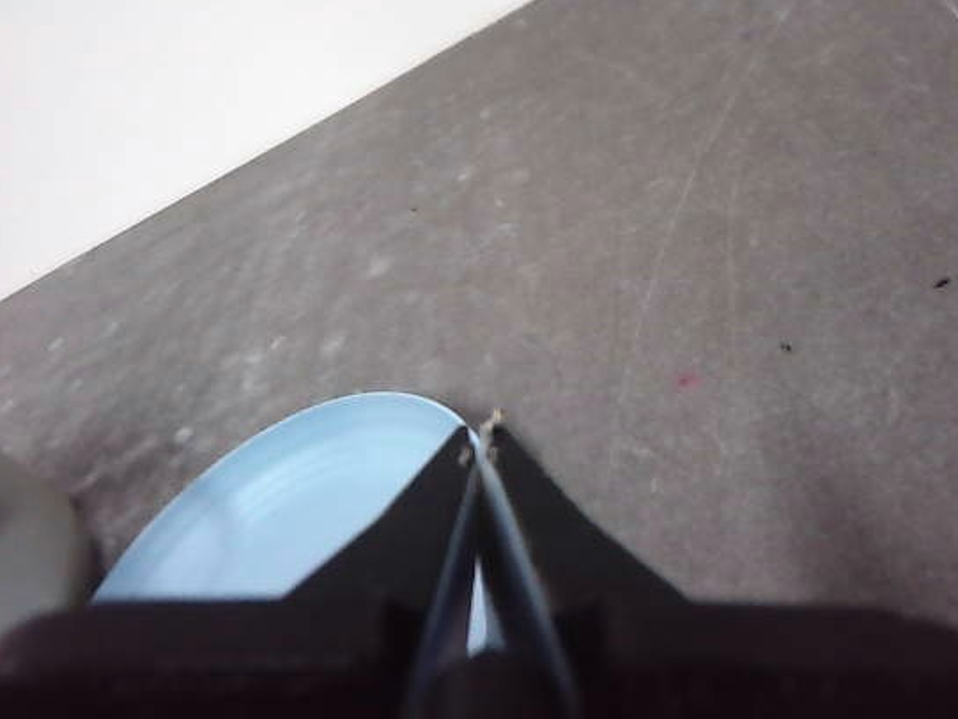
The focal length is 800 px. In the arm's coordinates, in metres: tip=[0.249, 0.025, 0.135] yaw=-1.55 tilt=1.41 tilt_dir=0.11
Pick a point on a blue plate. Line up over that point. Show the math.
Blue plate: at (282, 502)
Where the gripper would land: below the picture
Error right in the picture ≈ -0.156 m
Error up in the picture ≈ 0.150 m
Picture right, in the arm's axes = (cos(yaw), sin(yaw)) = (cos(-1.55), sin(-1.55)) = (0.021, -1.000)
Picture up, in the arm's axes = (-sin(yaw), cos(yaw)) = (1.000, 0.021)
Move = error right * picture right + error up * picture up = -0.156 * (0.021, -1.000) + 0.150 * (1.000, 0.021) = (0.147, 0.159) m
New position = tip + move = (0.249, 0.025) + (0.147, 0.159) = (0.396, 0.184) m
Distance to move = sqrt(0.147^2 + 0.159^2) = 0.217 m
Lined up already (within 0.02 m)? 0.217 >= 0.02, so no
